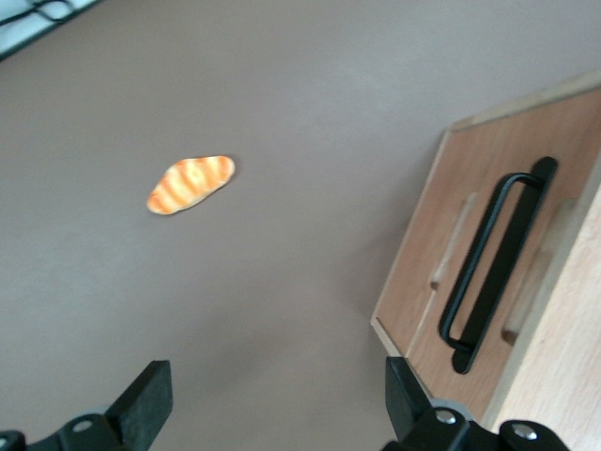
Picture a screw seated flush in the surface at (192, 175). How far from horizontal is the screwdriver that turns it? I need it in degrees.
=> about 77 degrees
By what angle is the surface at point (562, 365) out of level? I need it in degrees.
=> about 1 degree
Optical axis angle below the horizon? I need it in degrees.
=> about 83 degrees
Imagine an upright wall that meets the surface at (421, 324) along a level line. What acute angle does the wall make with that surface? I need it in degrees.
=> about 2 degrees
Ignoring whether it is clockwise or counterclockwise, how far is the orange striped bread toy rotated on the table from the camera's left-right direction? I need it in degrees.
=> about 33 degrees
